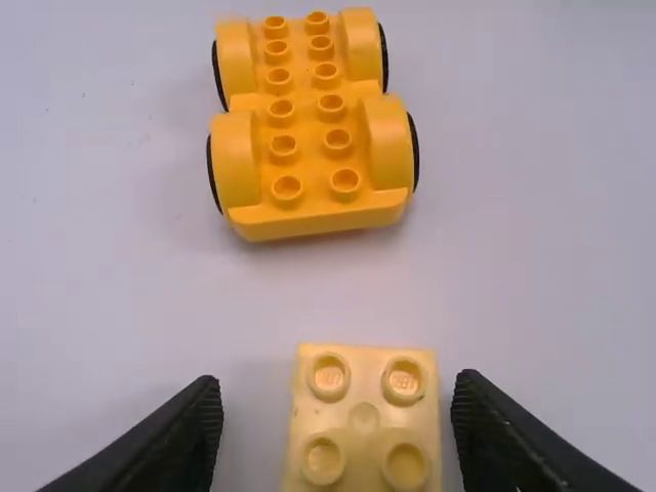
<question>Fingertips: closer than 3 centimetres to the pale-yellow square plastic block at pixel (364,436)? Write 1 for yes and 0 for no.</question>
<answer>1</answer>
